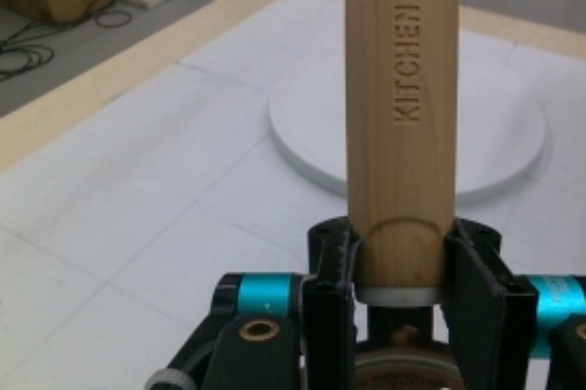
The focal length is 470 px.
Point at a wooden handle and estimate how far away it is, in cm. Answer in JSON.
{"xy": [400, 9], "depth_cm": 8.5}
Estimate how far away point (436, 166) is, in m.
0.09
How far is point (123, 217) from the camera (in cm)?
28.4
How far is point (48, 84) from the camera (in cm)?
150.6
